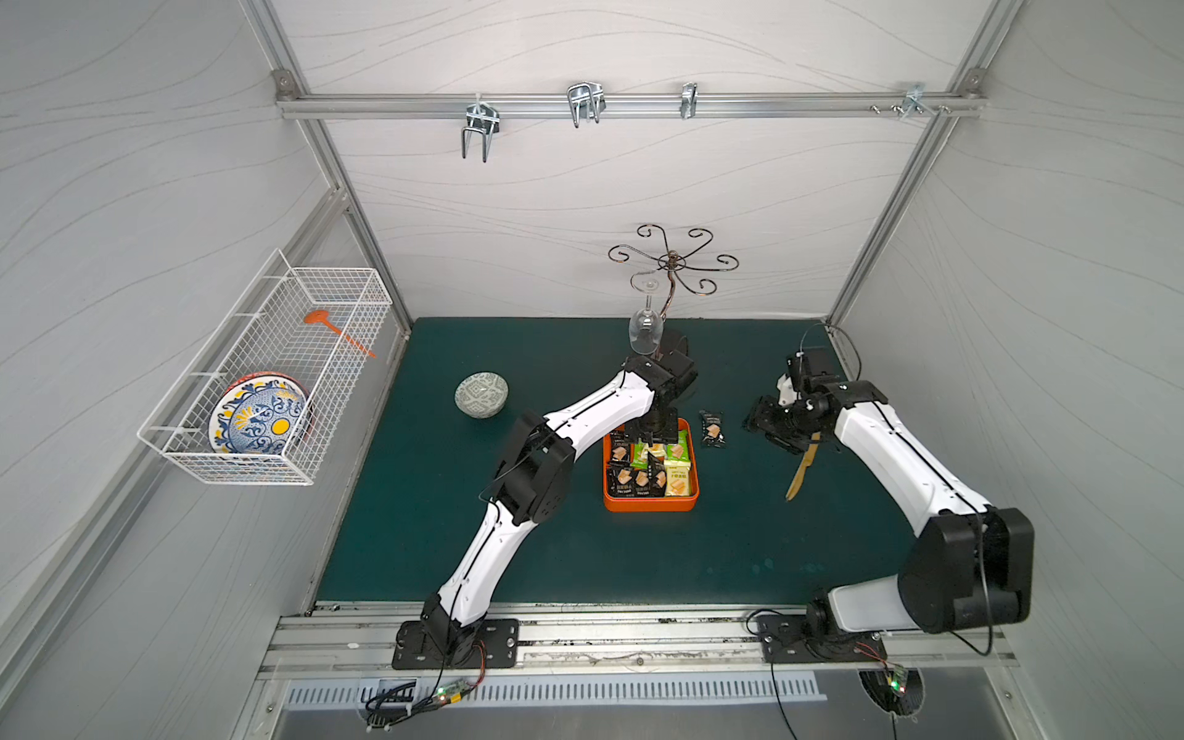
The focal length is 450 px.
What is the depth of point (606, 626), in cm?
77.1
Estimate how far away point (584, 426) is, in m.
0.60
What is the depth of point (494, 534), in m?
0.61
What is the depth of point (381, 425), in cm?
103.4
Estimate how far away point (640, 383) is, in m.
0.68
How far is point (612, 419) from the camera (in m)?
0.65
